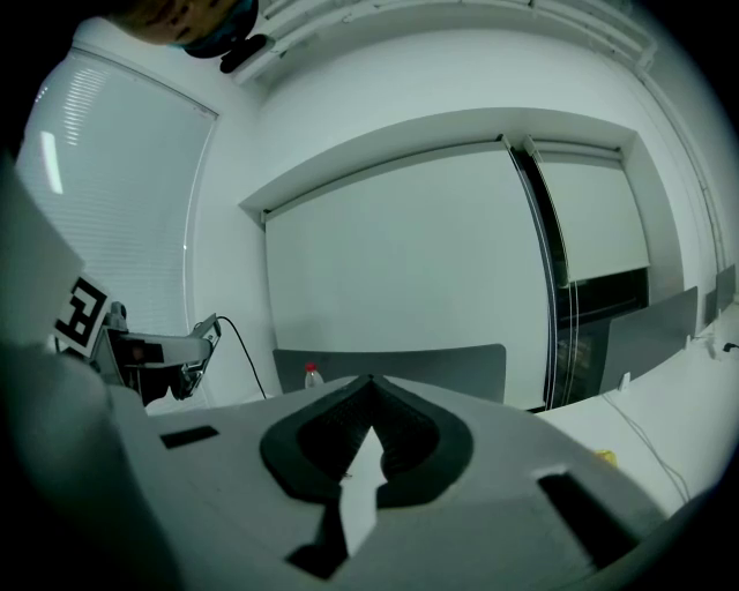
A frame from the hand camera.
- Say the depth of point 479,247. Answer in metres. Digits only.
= 0.542
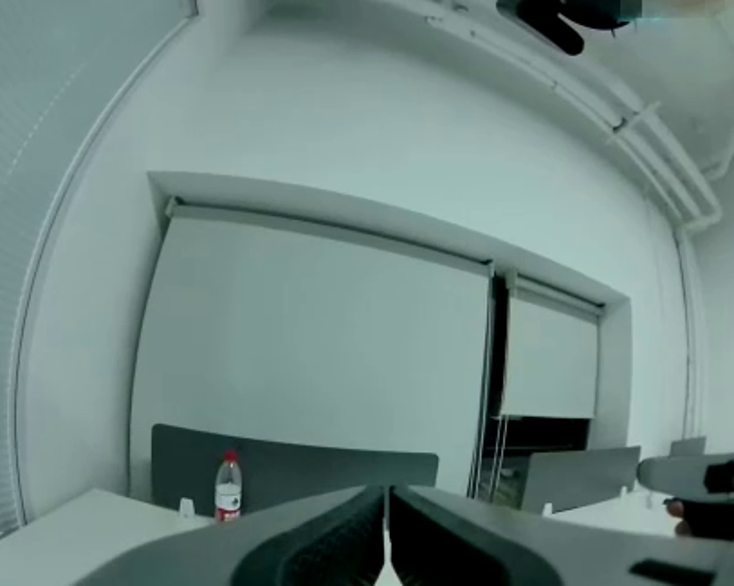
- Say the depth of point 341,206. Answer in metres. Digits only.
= 0.943
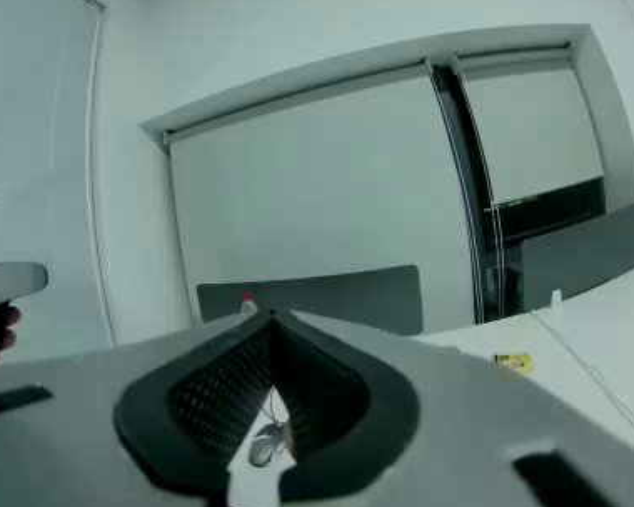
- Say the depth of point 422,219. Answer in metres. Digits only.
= 0.944
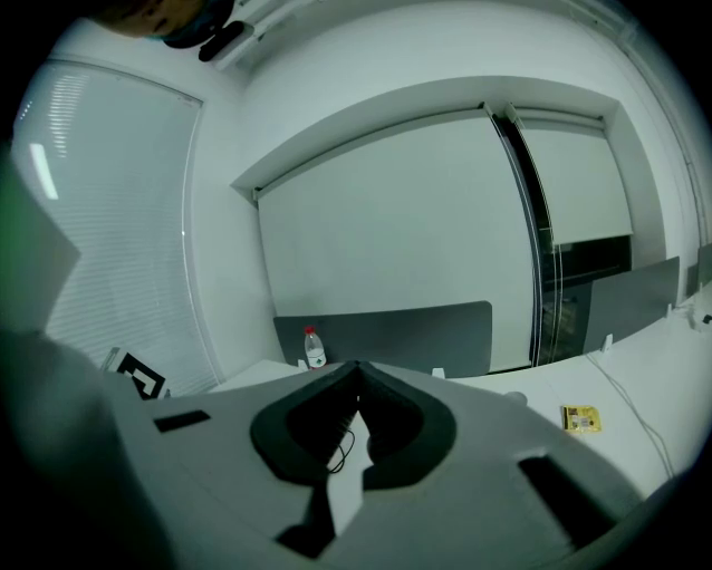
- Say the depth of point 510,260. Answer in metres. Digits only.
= 0.474
